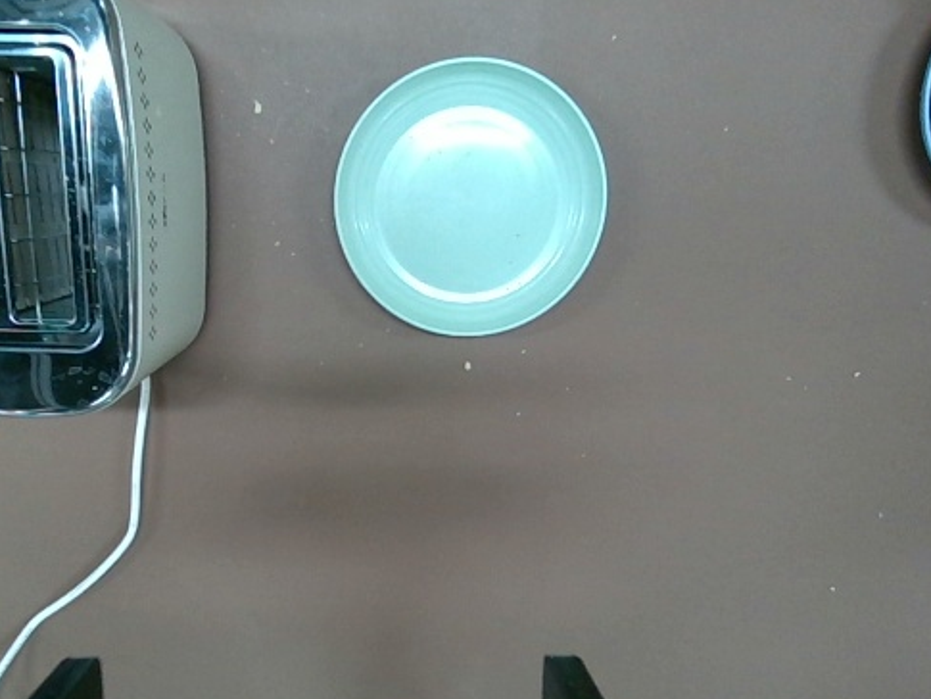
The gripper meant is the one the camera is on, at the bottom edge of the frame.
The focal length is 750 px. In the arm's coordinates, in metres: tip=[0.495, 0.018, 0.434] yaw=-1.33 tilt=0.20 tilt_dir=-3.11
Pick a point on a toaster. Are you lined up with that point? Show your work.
Toaster: pixel (79, 95)
Going straight down, the gripper lands at: (382, 310)
Error right in the picture ~ -0.149 m
Error up in the picture ~ 0.147 m
Picture right, in the arm's axes = (cos(yaw), sin(yaw)) = (cos(-1.33), sin(-1.33)) = (0.238, -0.971)
Picture up, in the arm's axes = (-sin(yaw), cos(yaw)) = (0.971, 0.238)
Move = error right * picture right + error up * picture up = -0.149 * (0.238, -0.971) + 0.147 * (0.971, 0.238) = (0.107, 0.180) m
Target = tip + move = (0.495, 0.018) + (0.107, 0.180) = (0.602, 0.198) m
Distance to move = sqrt(0.107**2 + 0.180**2) = 0.209 m
Lined up (within 0.02 m)? 0.209 >= 0.02, so no
